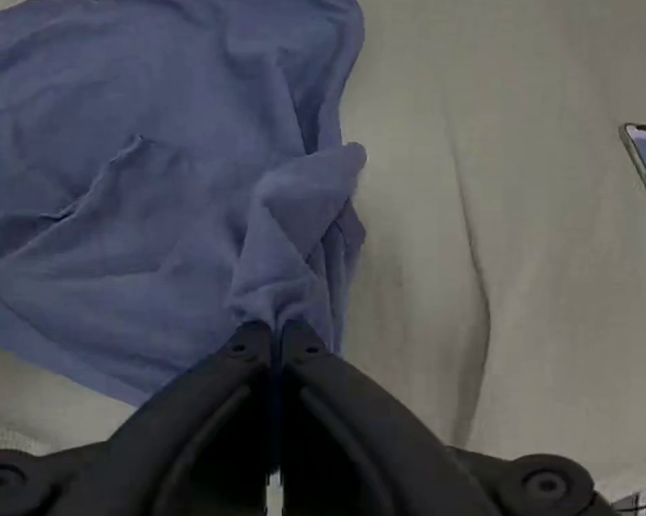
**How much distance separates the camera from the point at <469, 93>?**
294mm

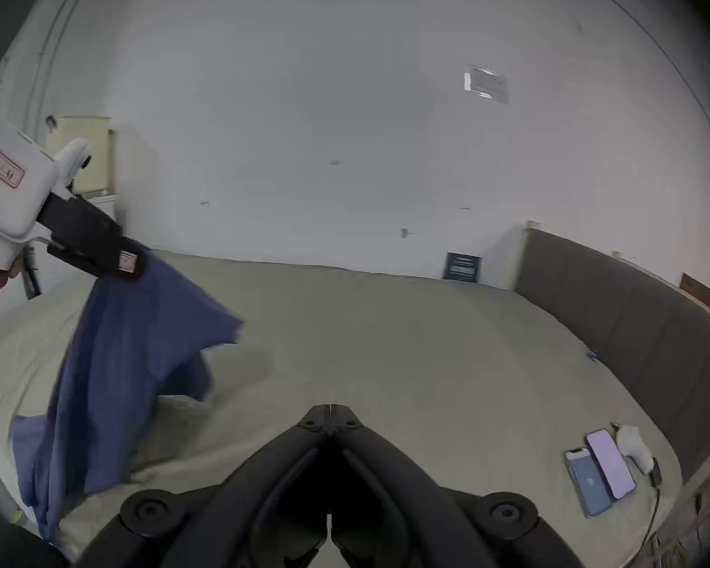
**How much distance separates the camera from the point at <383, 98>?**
945mm

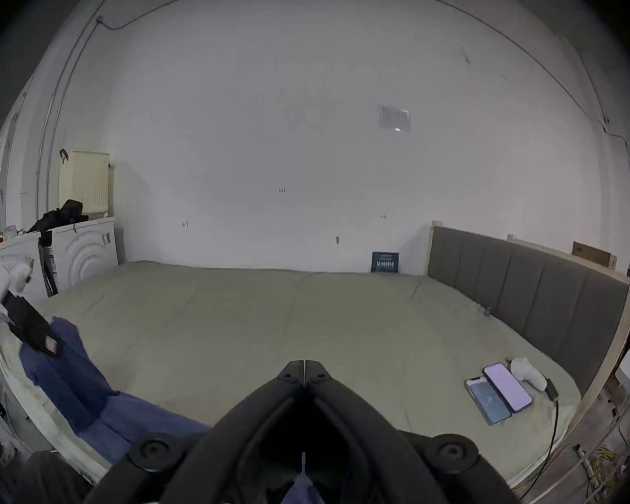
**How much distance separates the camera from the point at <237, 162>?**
1188mm

